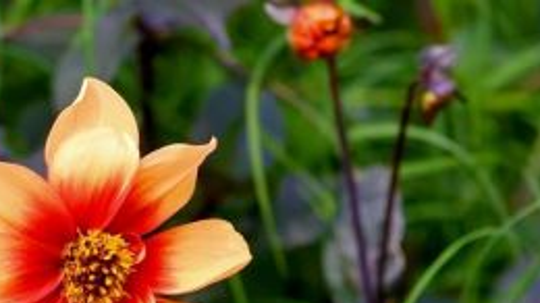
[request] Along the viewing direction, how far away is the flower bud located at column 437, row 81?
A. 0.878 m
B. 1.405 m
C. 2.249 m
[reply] A. 0.878 m
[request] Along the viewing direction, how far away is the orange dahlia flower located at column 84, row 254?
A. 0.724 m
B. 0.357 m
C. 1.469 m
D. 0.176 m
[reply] A. 0.724 m
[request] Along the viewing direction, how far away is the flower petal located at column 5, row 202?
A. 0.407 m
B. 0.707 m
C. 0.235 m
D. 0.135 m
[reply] B. 0.707 m
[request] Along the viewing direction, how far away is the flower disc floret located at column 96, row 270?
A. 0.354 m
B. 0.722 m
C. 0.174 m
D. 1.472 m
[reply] B. 0.722 m
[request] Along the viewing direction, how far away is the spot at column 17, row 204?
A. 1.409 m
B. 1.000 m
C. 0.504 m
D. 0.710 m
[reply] D. 0.710 m
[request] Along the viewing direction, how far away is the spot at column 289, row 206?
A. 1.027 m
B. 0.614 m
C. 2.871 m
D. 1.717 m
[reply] A. 1.027 m
